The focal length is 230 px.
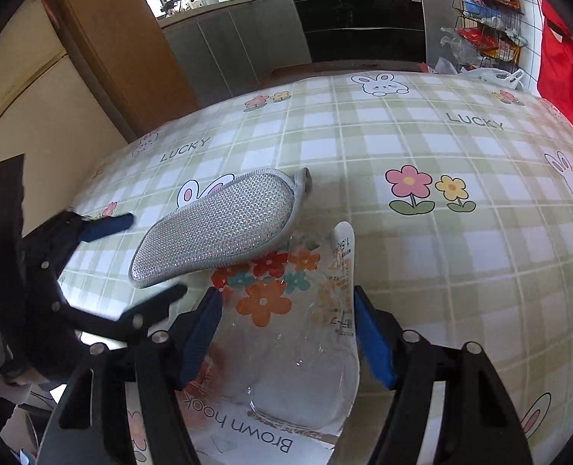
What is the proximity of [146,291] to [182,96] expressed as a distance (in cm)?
86.0

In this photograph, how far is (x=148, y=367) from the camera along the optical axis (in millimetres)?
55

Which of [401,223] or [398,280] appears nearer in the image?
[398,280]

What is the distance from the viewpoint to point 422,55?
1123 mm

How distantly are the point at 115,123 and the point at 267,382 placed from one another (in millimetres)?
838

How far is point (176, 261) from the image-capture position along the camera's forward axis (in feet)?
0.487

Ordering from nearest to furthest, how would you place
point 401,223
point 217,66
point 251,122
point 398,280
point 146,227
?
point 398,280 → point 401,223 → point 146,227 → point 251,122 → point 217,66

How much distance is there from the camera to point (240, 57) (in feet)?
3.792

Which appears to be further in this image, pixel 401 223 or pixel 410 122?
pixel 410 122

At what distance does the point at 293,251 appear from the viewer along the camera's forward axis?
0.511 feet

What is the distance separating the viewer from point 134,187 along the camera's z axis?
0.993 ft

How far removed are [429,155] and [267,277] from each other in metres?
0.183

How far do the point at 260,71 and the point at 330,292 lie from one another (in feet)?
5.895

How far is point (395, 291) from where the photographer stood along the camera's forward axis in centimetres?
13.1

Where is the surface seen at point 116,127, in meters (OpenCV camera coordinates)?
(-0.563, -0.350, 0.559)

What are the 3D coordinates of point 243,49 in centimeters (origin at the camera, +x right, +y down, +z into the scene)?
(-28.3, -120.4, 116.3)

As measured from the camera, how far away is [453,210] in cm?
14.6
